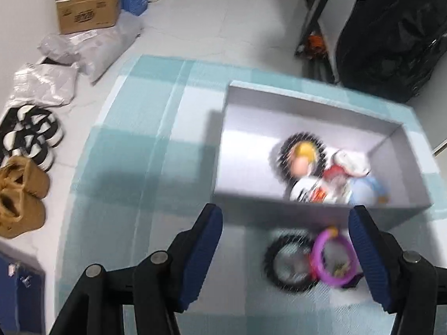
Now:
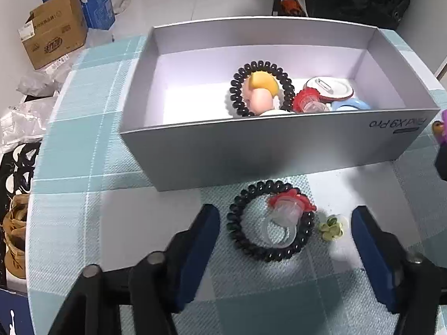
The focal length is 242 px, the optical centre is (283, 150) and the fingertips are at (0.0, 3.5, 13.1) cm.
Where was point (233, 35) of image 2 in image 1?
[289, 105]
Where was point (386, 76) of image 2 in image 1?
[398, 165]
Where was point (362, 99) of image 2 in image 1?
[374, 175]
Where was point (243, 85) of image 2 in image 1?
[290, 150]
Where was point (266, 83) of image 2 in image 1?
[307, 153]
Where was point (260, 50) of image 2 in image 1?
[306, 121]
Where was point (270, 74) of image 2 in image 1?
[312, 147]
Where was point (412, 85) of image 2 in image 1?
[415, 180]
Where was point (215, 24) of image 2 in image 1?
[279, 96]
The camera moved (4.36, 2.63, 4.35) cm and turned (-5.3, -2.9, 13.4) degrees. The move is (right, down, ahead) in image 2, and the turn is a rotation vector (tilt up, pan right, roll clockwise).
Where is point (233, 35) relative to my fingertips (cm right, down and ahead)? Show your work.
Match in image 1: (289, 105)
Lens distortion: too large to triangulate
Depth ≈ 16.1 cm
Right of the camera ≈ -3.7 cm
Down from the camera ≈ -8.5 cm
From the fingertips = (right, down, depth) - fingertips = (-3.7, -8.5, 16.1) - (0.0, 3.5, 13.1) = (-3.7, -12.0, 3.0) cm
Between the fingers? no
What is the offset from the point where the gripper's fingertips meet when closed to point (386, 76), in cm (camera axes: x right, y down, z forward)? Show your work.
Match in image 1: (398, 165)
Lens distortion: too large to triangulate
Depth ≈ 17.8 cm
Right of the camera ≈ 8.4 cm
Down from the camera ≈ -6.1 cm
From the fingertips = (right, down, depth) - fingertips = (8.4, -6.1, 17.8) - (0.0, 3.5, 13.1) = (8.4, -9.6, 4.7) cm
Between the fingers? no
